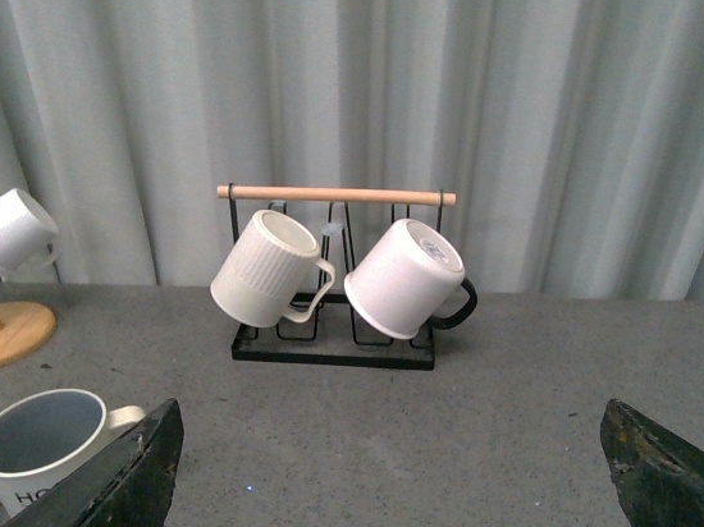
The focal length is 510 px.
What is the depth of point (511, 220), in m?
0.666
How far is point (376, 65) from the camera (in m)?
0.601
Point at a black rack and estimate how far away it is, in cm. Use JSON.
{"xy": [334, 337], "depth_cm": 60.1}
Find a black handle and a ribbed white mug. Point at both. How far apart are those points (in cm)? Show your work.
Black handle: pixel (439, 322), depth ≈ 53.9 cm
Ribbed white mug: pixel (275, 253), depth ≈ 48.3 cm
Gap in the image plane ≈ 17.9 cm
Depth gap = 53.9 − 48.3 = 5.6 cm
Total distance = √(gap in the image plane² + depth gap²) = √(17.9² + 5.6²) = 18.8 cm
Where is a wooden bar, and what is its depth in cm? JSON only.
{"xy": [241, 192], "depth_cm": 54.7}
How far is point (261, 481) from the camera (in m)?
0.427
